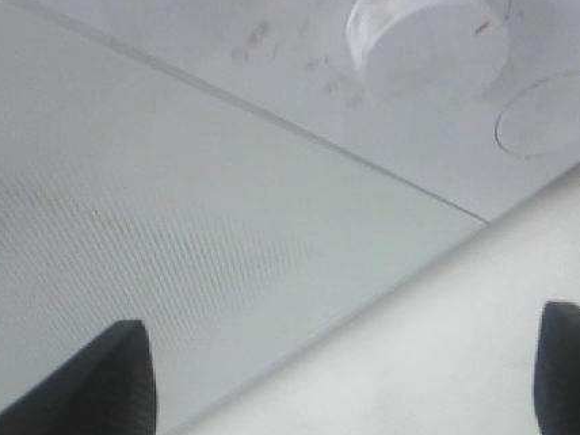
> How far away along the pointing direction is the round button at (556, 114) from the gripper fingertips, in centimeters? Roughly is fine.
9 cm
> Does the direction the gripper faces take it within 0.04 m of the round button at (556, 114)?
no
